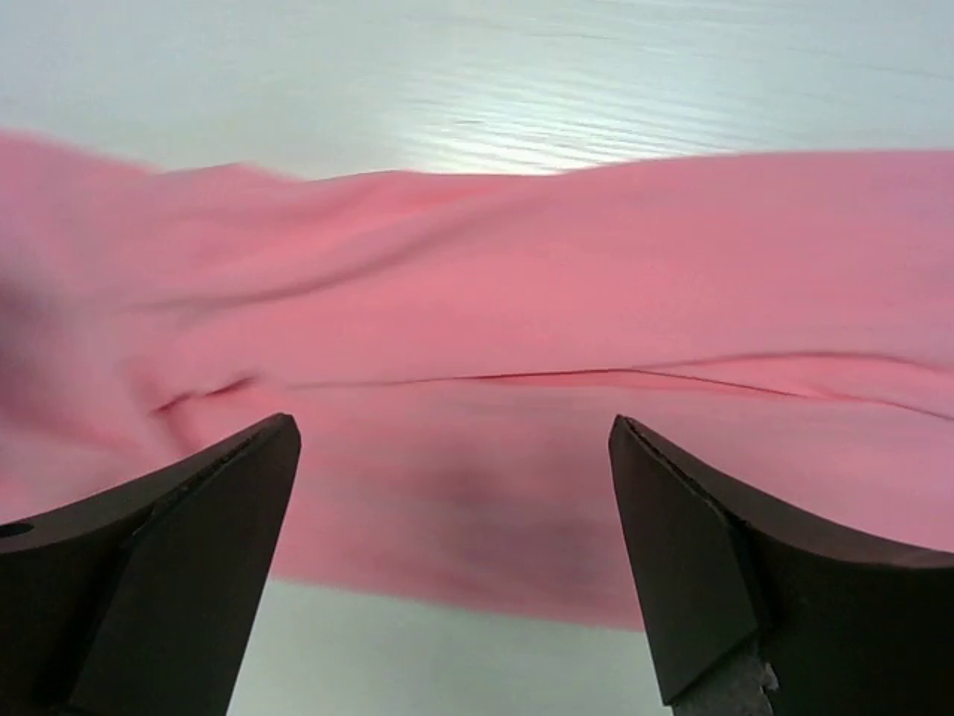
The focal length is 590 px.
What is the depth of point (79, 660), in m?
0.070
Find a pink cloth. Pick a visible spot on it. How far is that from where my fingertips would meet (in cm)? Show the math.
Where the fingertips would meet: pixel (452, 432), depth ~ 14.9 cm
Pink cloth: pixel (455, 331), depth ~ 26.1 cm
Forward = object depth - fingertip depth = 26.1 - 14.9 = 11.2 cm
Right of the fingertips ~ -0.4 cm
Down from the fingertips ~ -3.2 cm
Total distance = sqrt(forward**2 + right**2 + down**2) = sqrt(11.2**2 + (-0.4)**2 + (-3.2)**2) = 11.7 cm
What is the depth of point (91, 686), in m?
0.074
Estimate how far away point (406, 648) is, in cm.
28.2
